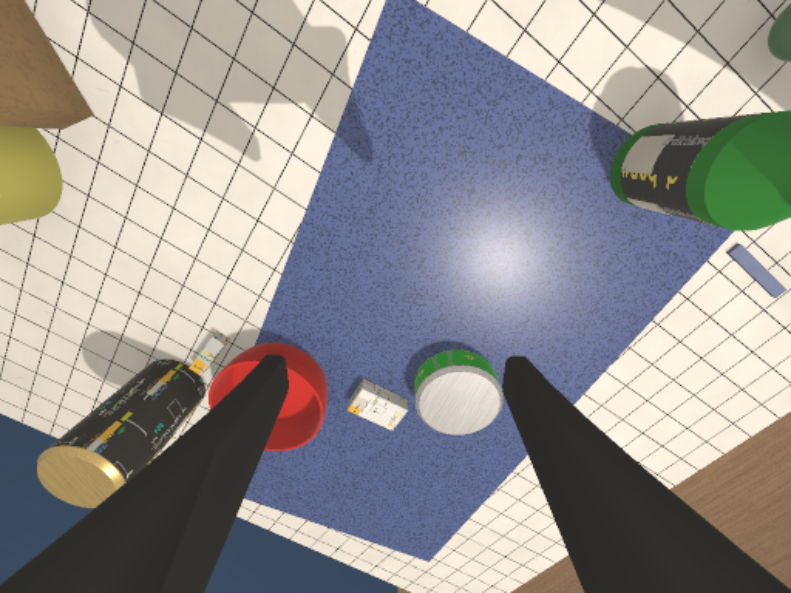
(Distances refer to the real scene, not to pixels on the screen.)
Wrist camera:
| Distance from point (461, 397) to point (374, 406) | 0.091 metres |
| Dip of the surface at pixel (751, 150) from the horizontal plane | 57 degrees |
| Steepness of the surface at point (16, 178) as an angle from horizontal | 90 degrees |
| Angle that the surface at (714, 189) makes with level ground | 57 degrees |
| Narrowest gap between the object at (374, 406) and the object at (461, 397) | 0.012 metres |
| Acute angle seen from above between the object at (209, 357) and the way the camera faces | 36 degrees |
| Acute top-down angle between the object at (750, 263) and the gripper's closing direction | 36 degrees |
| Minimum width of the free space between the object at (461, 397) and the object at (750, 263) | 0.223 metres |
